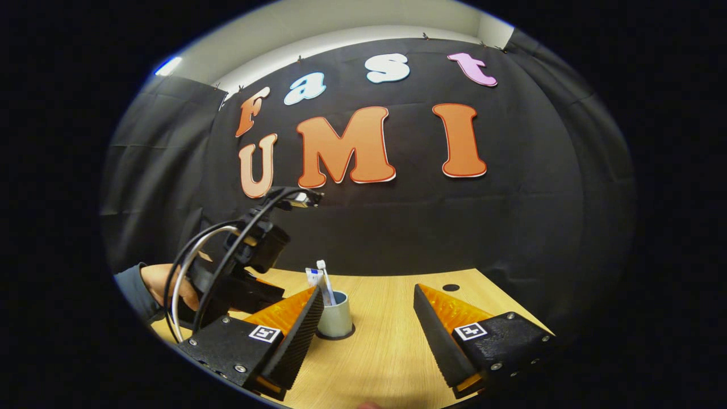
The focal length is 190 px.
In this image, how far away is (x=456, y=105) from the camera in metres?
0.459

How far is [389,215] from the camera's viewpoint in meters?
0.573

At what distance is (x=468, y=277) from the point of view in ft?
1.564

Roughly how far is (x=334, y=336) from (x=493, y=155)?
68.8 centimetres

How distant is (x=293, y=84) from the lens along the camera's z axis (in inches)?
24.81

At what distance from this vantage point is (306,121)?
0.612 meters

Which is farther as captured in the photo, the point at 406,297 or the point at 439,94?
the point at 439,94

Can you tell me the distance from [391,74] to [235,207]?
3.280 feet

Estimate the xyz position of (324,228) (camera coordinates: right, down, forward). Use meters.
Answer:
(-0.148, 0.079, 0.639)

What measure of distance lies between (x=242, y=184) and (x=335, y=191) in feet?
1.726

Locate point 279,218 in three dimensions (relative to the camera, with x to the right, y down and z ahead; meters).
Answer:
(-0.358, 0.043, 0.693)

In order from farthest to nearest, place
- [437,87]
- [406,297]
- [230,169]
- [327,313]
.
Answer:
[230,169] → [437,87] → [406,297] → [327,313]

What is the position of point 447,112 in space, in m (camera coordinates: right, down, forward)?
(0.267, -0.356, 0.472)

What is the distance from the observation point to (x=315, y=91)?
599 millimetres

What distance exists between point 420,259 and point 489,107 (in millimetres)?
658

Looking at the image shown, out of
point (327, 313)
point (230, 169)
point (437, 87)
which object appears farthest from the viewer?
point (230, 169)

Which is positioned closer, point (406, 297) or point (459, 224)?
point (406, 297)

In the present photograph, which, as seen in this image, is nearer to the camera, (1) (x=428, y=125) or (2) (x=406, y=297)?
(2) (x=406, y=297)

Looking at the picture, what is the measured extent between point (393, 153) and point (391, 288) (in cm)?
46.7

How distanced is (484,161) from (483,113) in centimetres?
19.6

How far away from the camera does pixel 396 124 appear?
0.526 meters

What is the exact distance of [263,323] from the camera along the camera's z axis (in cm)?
7.5

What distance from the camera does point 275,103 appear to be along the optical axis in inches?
26.04
